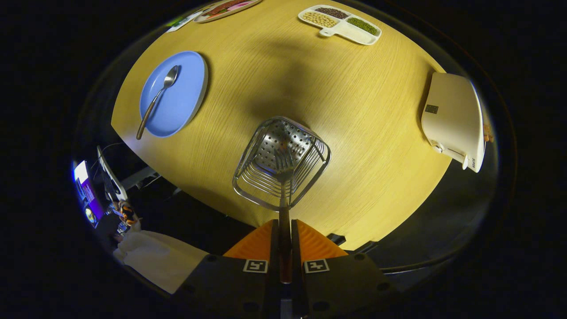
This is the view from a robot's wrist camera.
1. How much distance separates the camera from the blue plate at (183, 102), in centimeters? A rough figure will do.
Along the camera's viewing axis, the blue plate at (183, 102) is 21 cm out.
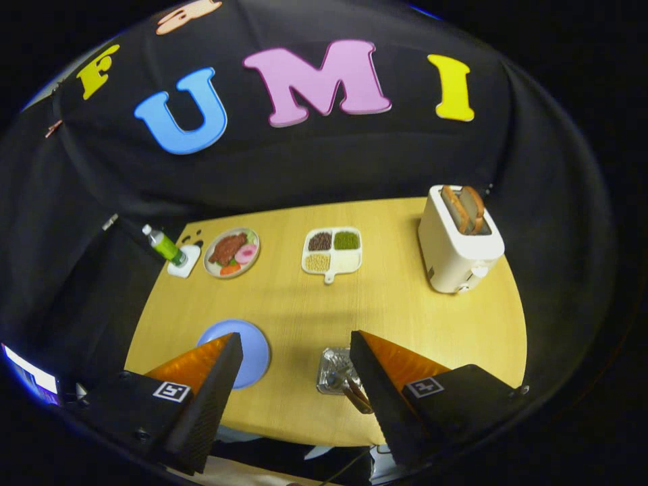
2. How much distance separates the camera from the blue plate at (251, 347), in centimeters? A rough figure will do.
Along the camera's viewing axis, the blue plate at (251, 347) is 44 cm out.
